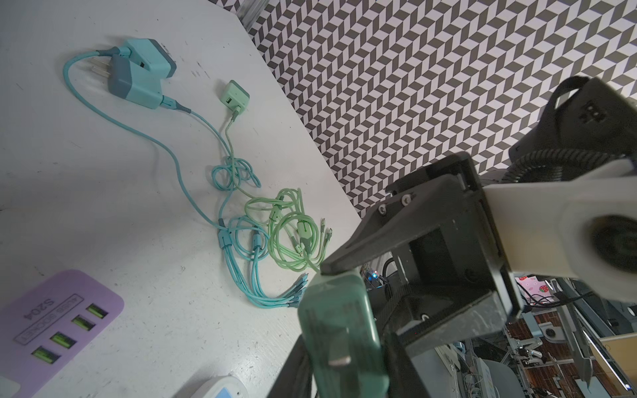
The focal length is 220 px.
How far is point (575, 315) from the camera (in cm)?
55.2
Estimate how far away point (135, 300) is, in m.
0.215
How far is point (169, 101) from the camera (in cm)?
31.3
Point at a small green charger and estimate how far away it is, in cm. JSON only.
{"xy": [236, 96], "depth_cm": 42.2}
